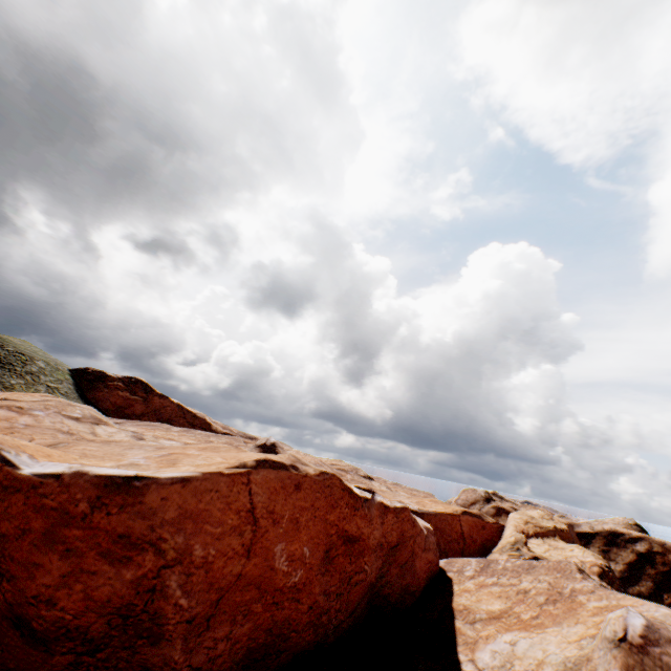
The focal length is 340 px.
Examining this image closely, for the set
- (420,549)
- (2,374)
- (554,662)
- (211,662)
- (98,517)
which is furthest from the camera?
(2,374)

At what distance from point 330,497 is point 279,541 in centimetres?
320

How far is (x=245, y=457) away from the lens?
51.7 ft

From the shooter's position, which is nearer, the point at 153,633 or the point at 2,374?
the point at 153,633

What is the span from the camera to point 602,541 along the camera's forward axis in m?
39.9

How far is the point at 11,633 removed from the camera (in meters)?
10.1

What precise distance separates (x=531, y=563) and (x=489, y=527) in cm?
1521

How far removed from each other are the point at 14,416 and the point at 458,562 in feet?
99.0

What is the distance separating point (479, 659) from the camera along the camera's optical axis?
16.3m

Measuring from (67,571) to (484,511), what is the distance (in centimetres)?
5461

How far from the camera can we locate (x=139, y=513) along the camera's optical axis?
10.2m

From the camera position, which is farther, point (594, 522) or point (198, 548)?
point (594, 522)

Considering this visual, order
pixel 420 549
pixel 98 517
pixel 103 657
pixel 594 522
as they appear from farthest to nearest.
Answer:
pixel 594 522 → pixel 420 549 → pixel 103 657 → pixel 98 517

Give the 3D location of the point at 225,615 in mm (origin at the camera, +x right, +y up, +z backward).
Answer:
(-4011, -10266, -12281)

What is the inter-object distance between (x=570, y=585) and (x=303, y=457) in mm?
28179

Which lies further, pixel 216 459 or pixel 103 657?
pixel 216 459

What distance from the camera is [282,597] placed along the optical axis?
13.7 m

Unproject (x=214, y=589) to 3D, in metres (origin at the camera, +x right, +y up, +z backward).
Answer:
(-4.23, -8.89, -11.73)

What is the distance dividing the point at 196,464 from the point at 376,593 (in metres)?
15.4

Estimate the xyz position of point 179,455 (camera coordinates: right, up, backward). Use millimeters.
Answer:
(-6801, -5244, -14656)

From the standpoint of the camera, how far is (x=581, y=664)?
13781 millimetres

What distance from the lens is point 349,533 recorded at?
16.8 metres

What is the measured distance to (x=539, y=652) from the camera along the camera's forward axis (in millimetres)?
15555
